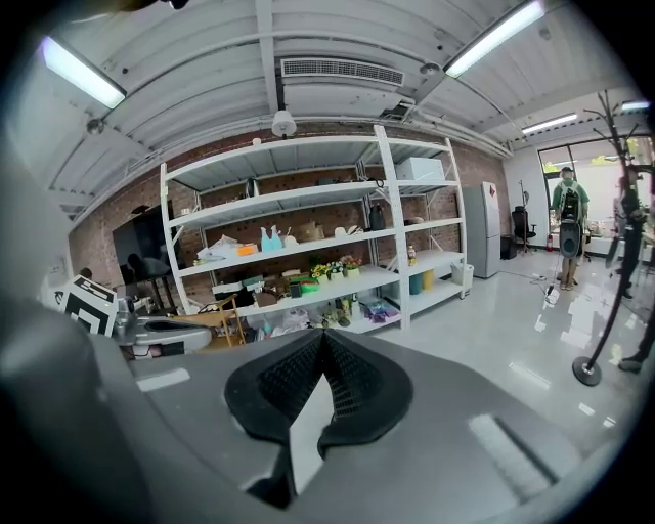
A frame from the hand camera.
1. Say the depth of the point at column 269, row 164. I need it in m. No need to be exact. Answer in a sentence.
It's about 1.3 m away.
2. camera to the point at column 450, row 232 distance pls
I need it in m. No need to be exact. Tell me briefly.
Looks like 2.2 m.
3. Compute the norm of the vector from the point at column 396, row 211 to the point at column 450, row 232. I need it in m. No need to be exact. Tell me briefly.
~1.8 m
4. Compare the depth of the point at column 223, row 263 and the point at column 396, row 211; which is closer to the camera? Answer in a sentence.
The nearer one is the point at column 223, row 263.
